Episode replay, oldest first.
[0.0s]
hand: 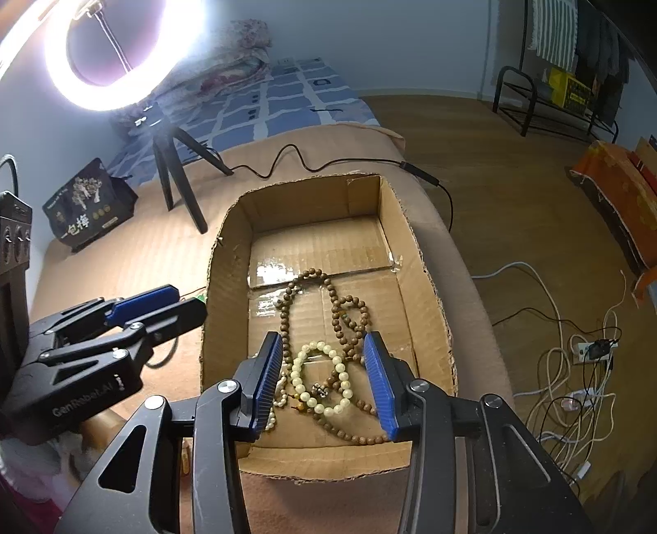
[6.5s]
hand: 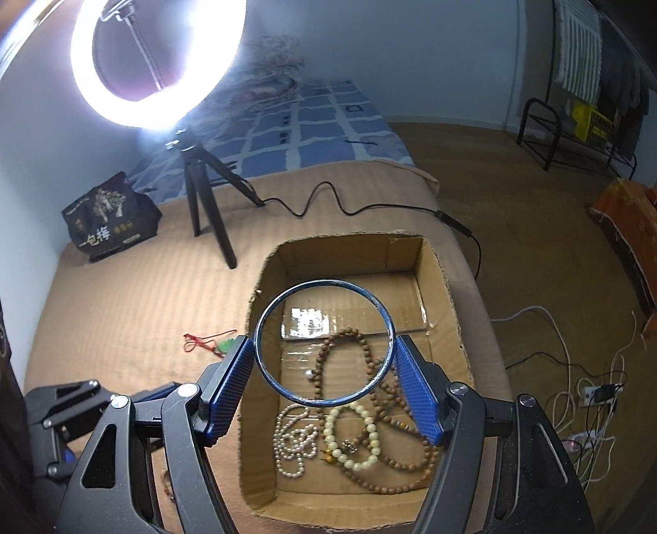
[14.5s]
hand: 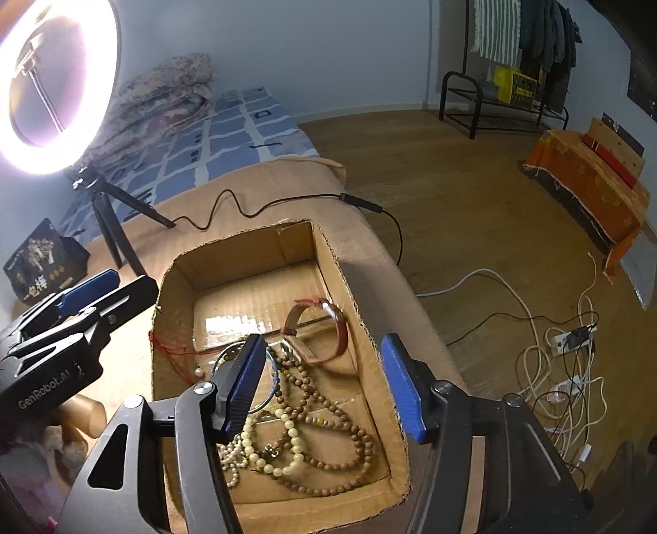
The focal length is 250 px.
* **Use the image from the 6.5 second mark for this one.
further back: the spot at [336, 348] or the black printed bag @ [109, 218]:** The black printed bag @ [109, 218]
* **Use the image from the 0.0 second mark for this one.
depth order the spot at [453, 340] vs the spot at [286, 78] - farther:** The spot at [286, 78]
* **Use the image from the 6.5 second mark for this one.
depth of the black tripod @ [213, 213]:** 12.3 inches
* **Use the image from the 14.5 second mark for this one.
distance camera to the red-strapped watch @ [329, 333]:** 9.3 inches
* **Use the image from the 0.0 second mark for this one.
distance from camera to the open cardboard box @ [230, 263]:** 9.5 inches
